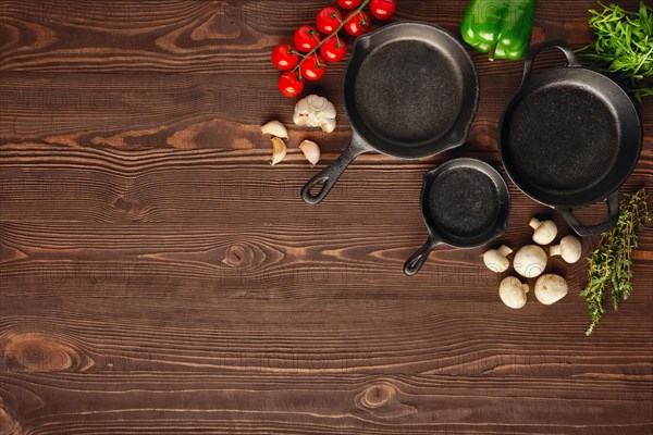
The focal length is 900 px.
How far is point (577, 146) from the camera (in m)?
1.24
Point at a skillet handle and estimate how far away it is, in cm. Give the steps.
Pixel: (333, 171)
Opposite edges: (304, 201), (364, 140)
Apparent size = sqrt((364 - 304)^2 + (201 - 140)^2) = 86 px
Real size: about 11.6 cm
Distance from the camera = focal length * real size / apparent size = 900 * 11.6 / 86 = 121.4 cm
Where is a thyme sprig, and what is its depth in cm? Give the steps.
Pixel: (615, 258)
Opposite edges: (586, 334), (642, 188)
Apparent size = sqrt((642 - 586)^2 + (334 - 188)^2) = 156 px
Real size: about 21.7 cm
Distance from the camera = focal length * real size / apparent size = 900 * 21.7 / 156 = 125.2 cm
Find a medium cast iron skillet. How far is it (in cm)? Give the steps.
Pixel: (570, 138)
Opposite edges: (544, 42), (594, 232)
Apparent size = sqrt((594 - 544)^2 + (232 - 42)^2) = 196 px
Real size: about 26.9 cm
Distance from the camera = focal length * real size / apparent size = 900 * 26.9 / 196 = 123.5 cm
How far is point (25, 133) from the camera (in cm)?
129.9
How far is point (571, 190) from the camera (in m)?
1.25
